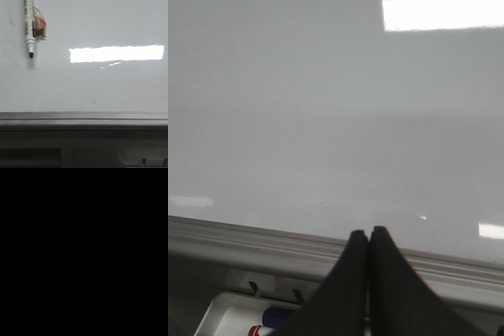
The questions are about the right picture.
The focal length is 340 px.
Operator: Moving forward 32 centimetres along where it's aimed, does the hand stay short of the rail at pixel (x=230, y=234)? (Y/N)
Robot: N.
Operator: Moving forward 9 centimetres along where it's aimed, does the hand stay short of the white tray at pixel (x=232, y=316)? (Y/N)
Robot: Y.
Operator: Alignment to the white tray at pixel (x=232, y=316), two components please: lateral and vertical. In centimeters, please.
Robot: Left 11.3 centimetres, then down 14.9 centimetres.
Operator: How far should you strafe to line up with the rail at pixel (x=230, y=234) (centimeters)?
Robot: Left 10.7 centimetres.
